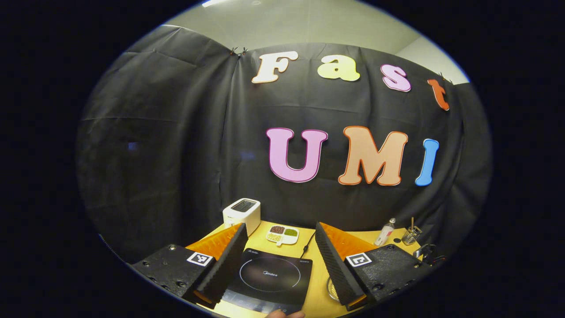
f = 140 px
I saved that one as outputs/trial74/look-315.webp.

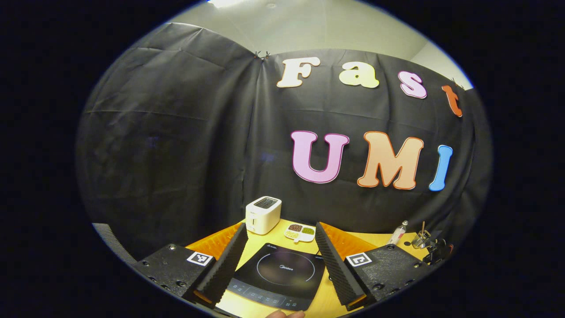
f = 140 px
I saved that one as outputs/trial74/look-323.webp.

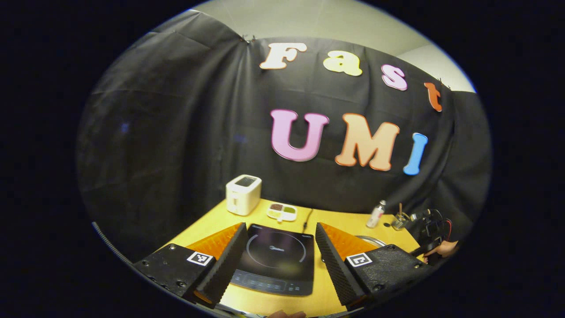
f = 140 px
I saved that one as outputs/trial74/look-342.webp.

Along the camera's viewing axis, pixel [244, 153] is 854 millimetres out.
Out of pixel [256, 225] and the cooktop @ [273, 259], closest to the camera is the cooktop @ [273, 259].
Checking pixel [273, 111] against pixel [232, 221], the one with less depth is pixel [232, 221].
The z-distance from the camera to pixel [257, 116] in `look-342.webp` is 789 millimetres.
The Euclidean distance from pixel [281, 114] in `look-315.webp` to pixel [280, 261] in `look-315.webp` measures 762 millimetres.
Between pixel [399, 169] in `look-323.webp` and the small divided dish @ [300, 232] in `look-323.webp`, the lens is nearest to pixel [399, 169] in `look-323.webp`.
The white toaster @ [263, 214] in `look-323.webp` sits 588 millimetres from the camera.
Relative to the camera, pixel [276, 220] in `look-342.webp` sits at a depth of 640 millimetres.
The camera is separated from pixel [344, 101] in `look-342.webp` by 637 millimetres.
